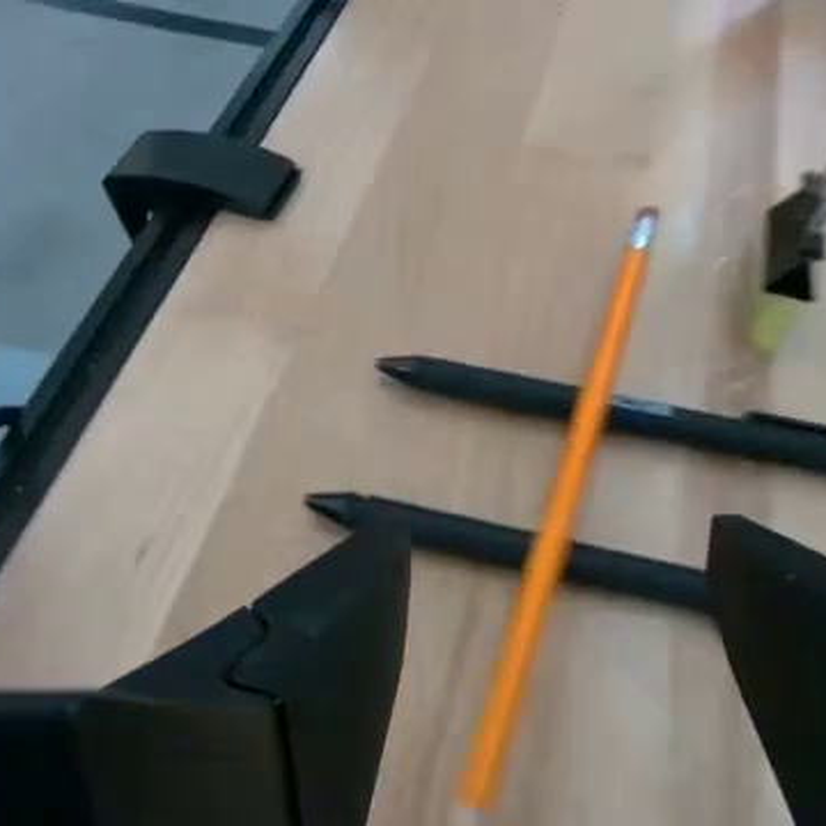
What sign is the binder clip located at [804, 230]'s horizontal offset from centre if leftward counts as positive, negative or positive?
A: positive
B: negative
B
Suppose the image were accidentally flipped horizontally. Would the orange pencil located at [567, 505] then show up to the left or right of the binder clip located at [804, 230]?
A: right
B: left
A
